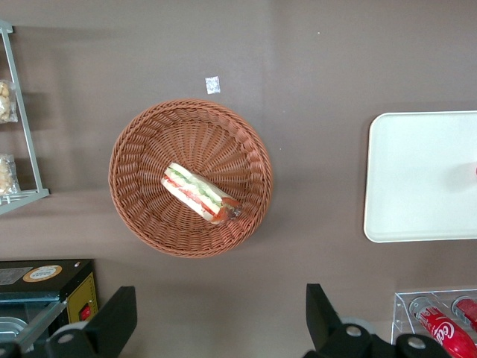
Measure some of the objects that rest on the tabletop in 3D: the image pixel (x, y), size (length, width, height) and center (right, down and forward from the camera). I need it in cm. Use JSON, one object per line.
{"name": "small white sticker", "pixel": [46, 272], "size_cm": [5.0, 0.8, 8.1], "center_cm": [-36.9, 17.4, 56.6]}

